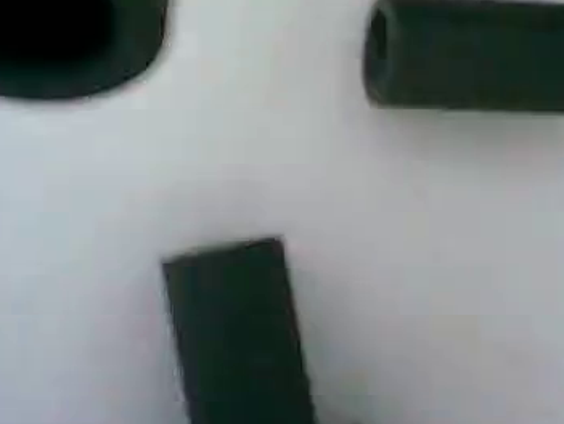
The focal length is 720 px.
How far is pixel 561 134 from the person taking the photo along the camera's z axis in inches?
9.41

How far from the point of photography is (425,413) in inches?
9.98

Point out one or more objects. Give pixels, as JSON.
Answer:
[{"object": "sleeve", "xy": [18, 8]}]

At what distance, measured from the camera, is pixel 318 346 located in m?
0.257

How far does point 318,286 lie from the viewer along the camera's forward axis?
0.256 metres

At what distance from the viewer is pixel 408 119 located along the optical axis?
0.806ft

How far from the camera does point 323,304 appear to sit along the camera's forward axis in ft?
0.840
